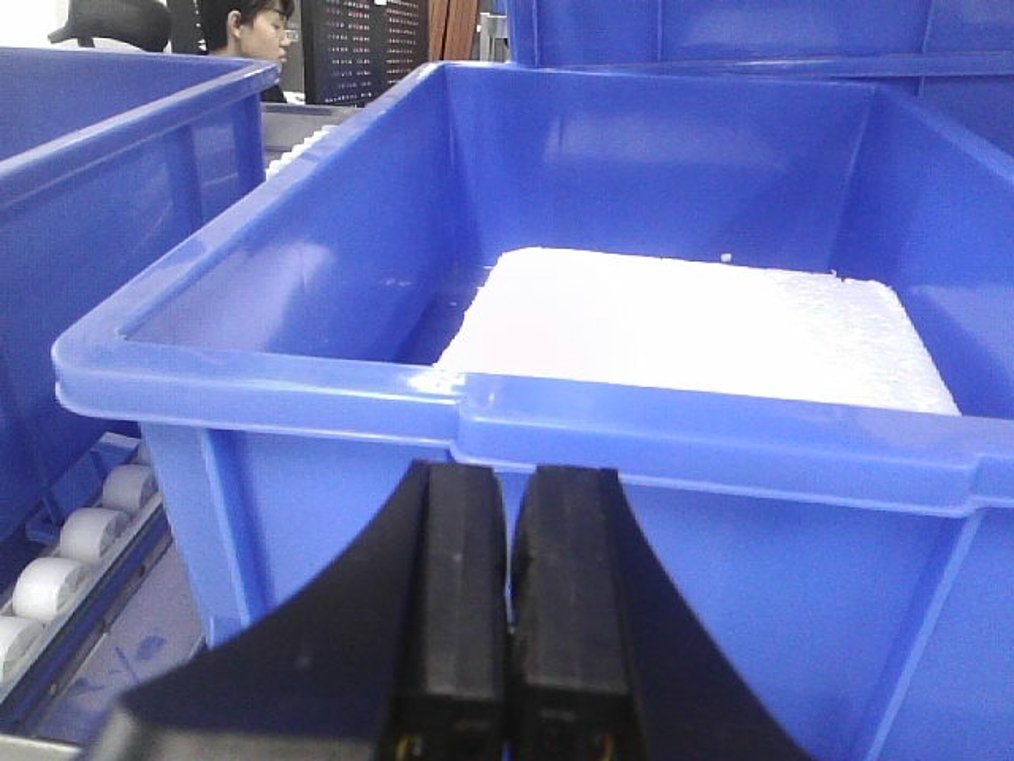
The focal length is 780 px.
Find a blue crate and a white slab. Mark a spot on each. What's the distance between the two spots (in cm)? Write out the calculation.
Blue crate: at (523, 430), depth ≈ 18.0 cm
White slab: at (697, 325), depth ≈ 42.9 cm
Offset in the image plane ≈ 11.1 cm
Depth offset = 42.9 - 18.0 = 24.9 cm
Distance = √(offset in the image plane² + depth offset²) = √(11.1² + 24.9²) = 27.3 cm
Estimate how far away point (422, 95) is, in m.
0.540
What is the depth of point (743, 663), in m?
0.249
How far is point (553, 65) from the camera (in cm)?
61.9
